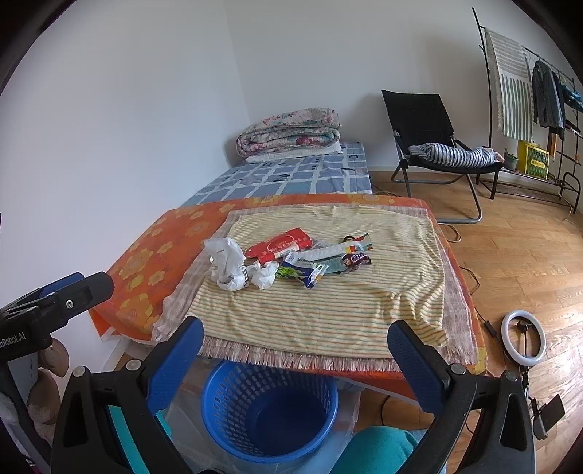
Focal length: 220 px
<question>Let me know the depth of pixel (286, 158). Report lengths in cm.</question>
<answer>147.3 cm</answer>
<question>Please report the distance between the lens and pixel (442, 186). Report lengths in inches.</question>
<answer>57.5 in</answer>
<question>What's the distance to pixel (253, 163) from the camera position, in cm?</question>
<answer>153.8 cm</answer>
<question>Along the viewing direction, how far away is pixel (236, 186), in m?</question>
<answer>1.141 m</answer>
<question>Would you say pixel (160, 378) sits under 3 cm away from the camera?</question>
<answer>no</answer>
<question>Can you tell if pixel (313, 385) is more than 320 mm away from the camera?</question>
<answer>yes</answer>
